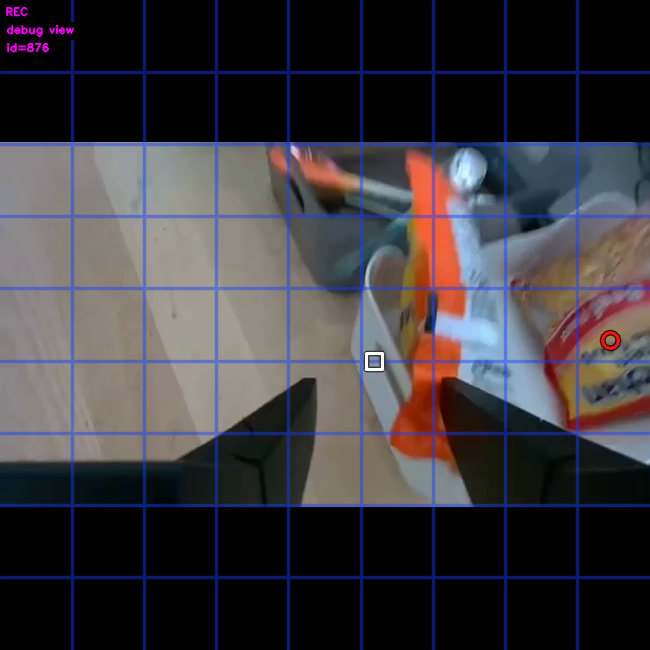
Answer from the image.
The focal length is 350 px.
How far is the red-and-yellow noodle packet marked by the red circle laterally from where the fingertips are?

Right 14.7 centimeters

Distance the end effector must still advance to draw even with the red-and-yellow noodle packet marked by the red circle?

9.2 centimeters

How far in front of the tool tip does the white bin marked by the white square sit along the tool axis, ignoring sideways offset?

7.9 centimeters

